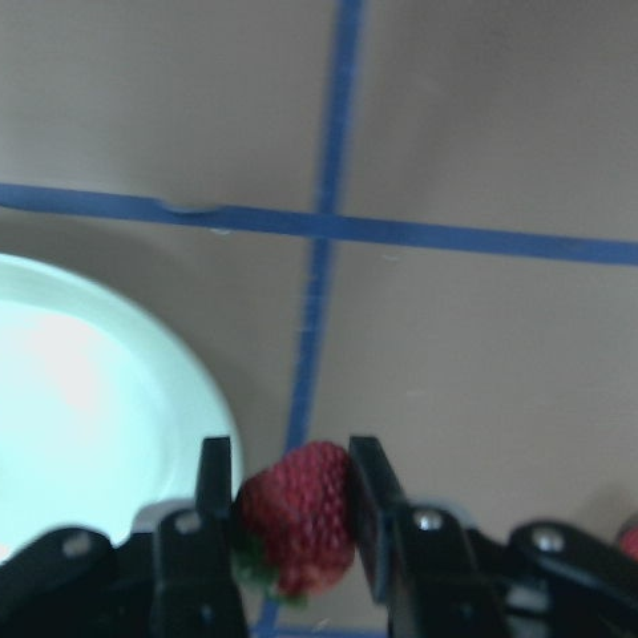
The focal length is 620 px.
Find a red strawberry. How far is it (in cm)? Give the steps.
Location: (294, 550)
Opposite edges: (288, 454), (297, 601)
Size in the image = √((297 − 288)² + (601 − 454)²) = 147 px
Actual size ≈ 3.1 cm
Distance = focal length × actual size / size in the image = 620 × 3.1 / 147 = 13.1 cm
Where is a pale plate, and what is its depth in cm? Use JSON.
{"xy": [79, 406], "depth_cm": 27.2}
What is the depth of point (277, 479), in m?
0.14
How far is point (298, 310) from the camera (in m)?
0.26
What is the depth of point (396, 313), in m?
0.26
